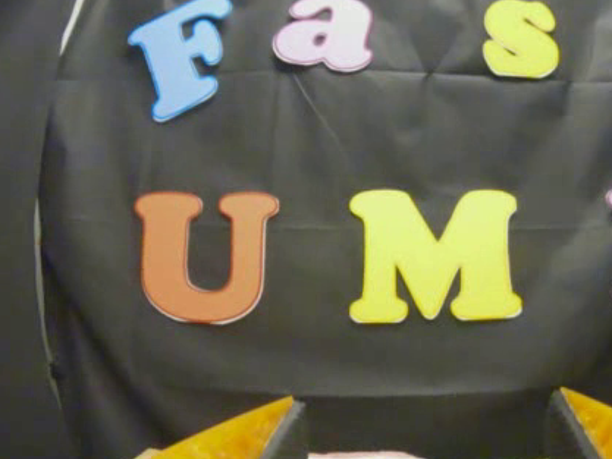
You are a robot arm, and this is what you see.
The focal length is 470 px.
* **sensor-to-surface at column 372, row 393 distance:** 87.9 centimetres
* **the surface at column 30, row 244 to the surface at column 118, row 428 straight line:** 52.6 centimetres
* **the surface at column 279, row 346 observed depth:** 92.3 centimetres
